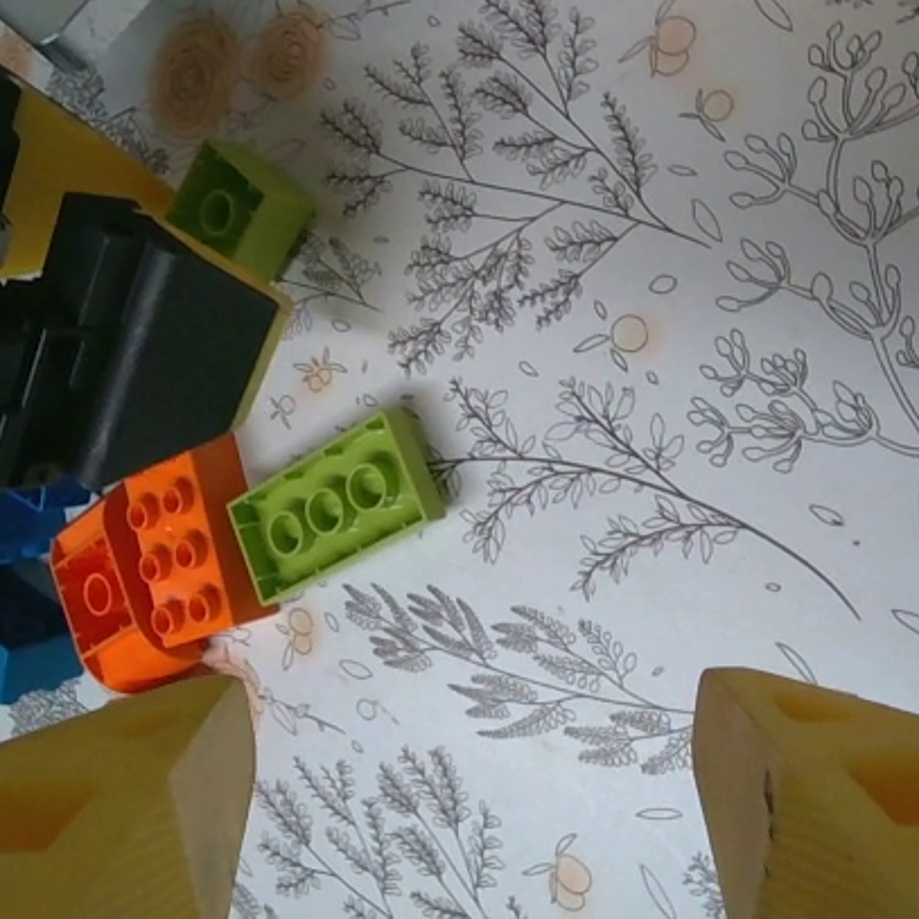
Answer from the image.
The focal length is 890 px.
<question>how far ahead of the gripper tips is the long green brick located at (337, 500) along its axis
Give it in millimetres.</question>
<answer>132 millimetres</answer>
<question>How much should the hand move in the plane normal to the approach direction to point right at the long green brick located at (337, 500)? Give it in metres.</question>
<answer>0.034 metres to the left and 0.059 metres down</answer>
